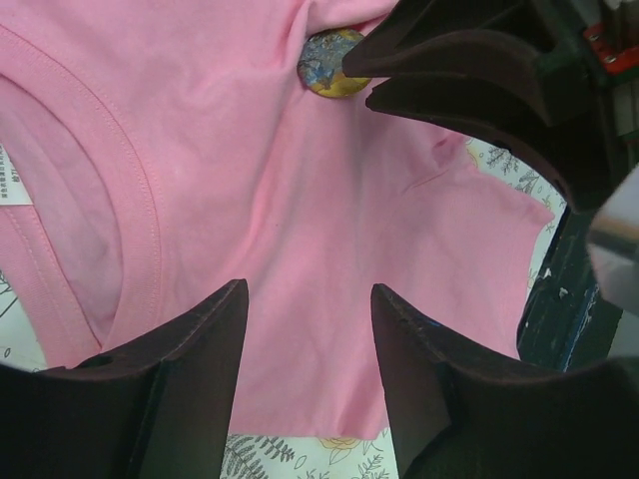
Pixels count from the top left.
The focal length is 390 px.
State whether the fingertips appear to the right or left of the white label at x=23, y=199 in the image.
(1) right
(2) left
1
Choose right or left: where is the pink fabric at x=183, y=169 relative to the white label at x=23, y=199 in the photo?
(1) right
(2) left
1
